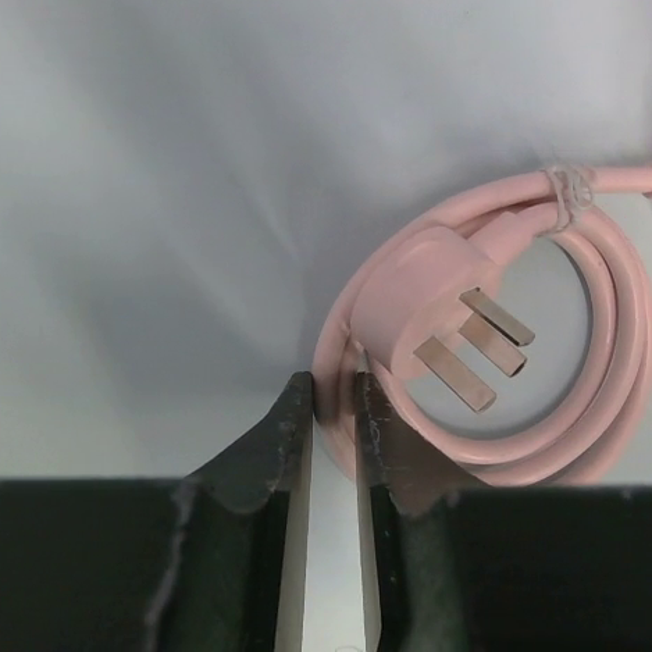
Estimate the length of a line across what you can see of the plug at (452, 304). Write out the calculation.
True span ≈ 4.2 cm
Edge pixels: (422, 373), (487, 225)
Apparent span = √((487 - 422)² + (373 - 225)²) = 162 px
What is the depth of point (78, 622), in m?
0.03
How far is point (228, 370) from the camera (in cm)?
15.2
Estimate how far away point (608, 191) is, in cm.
14.8
